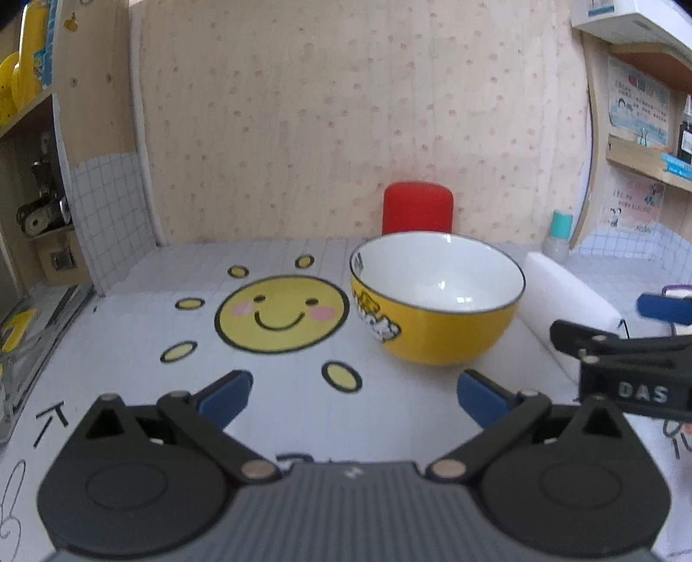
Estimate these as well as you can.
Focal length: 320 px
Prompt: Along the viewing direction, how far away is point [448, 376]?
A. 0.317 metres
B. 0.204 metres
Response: B.

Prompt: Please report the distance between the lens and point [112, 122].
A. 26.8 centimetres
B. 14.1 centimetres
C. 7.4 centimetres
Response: A.

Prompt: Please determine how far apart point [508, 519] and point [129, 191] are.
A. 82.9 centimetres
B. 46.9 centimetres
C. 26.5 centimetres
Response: B.

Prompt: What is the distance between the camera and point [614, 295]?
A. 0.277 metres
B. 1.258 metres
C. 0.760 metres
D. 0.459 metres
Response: A.

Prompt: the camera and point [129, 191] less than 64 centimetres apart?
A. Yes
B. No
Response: A.

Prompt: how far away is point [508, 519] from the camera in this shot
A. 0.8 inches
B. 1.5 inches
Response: B.

